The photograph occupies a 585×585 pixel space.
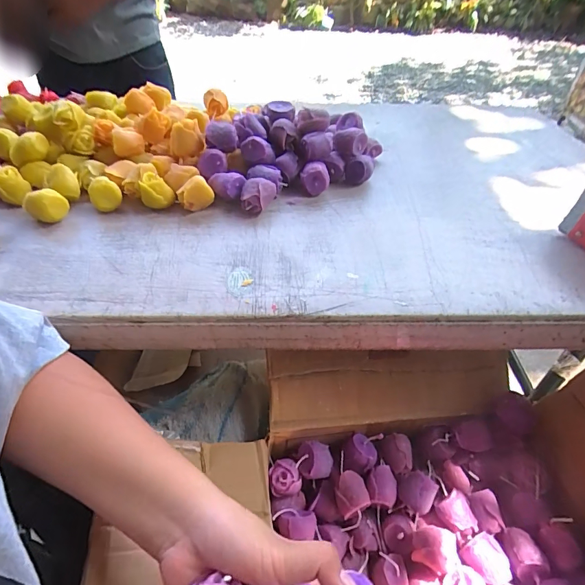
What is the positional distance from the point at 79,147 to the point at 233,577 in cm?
51.4

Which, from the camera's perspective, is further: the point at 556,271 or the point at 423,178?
the point at 423,178

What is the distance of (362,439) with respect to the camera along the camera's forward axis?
0.452 m

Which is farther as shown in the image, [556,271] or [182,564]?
[556,271]

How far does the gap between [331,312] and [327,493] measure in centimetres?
22.2

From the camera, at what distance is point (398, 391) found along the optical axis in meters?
0.459

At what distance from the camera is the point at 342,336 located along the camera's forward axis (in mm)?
368

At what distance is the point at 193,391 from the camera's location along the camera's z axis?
49.2cm

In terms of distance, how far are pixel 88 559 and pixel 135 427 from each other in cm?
11.0

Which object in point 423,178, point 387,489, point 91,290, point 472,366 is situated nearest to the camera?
point 91,290

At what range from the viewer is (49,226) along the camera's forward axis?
44.3 cm

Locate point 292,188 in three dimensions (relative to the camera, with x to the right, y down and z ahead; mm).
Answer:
(0, -135, 501)

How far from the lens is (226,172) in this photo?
0.467 m

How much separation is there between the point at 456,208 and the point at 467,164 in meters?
0.145

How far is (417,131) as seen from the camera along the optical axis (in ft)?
2.244

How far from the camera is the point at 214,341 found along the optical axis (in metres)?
0.371

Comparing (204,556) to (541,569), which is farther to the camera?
(541,569)

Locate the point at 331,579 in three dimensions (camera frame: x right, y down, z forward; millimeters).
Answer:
(24, 171, 230)

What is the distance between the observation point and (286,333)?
0.364 meters

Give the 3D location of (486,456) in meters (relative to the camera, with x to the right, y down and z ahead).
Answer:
(0.229, 0.194, 0.456)

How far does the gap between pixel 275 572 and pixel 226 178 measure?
39.2 cm

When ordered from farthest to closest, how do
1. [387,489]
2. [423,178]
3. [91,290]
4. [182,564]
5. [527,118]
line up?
[527,118], [423,178], [387,489], [91,290], [182,564]

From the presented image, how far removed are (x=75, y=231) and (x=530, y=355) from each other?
1266 mm
